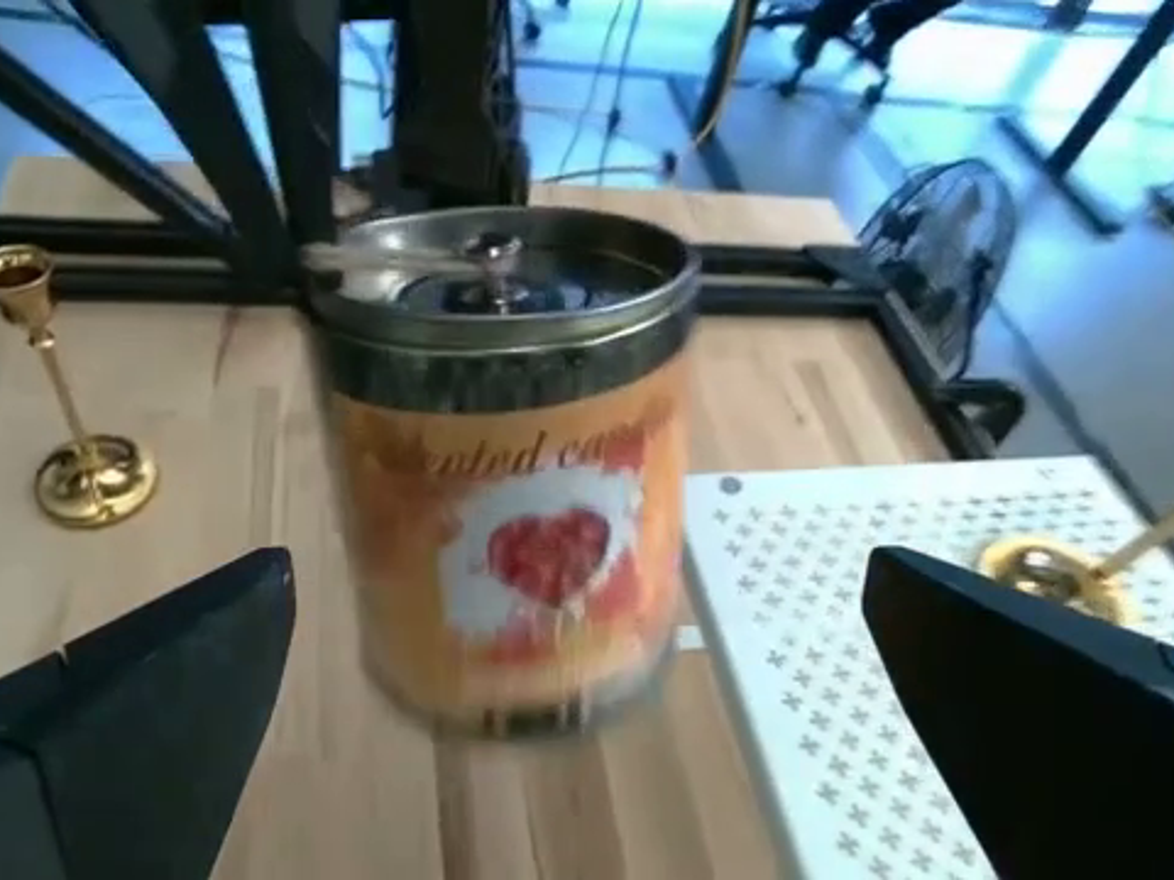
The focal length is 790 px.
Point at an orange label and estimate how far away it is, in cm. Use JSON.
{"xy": [514, 504], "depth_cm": 13.1}
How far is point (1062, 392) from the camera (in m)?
2.076
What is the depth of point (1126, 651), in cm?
7.3
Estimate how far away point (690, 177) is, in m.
2.477
